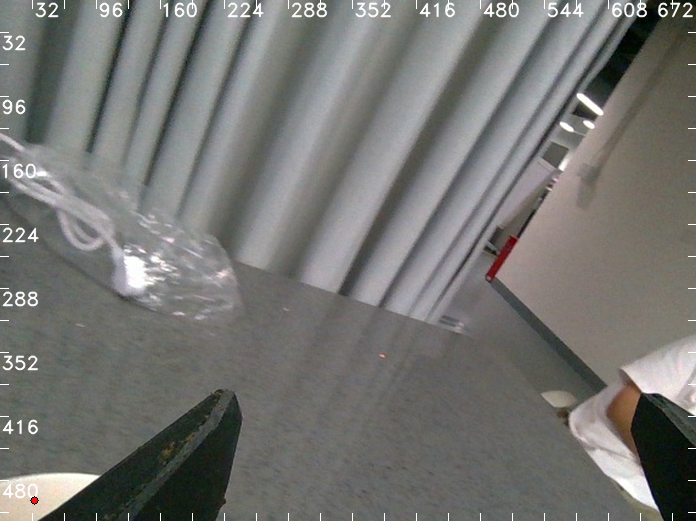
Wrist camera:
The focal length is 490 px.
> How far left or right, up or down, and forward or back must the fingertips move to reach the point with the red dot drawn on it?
Left by 15.1 cm; down by 9.7 cm; forward by 4.9 cm.
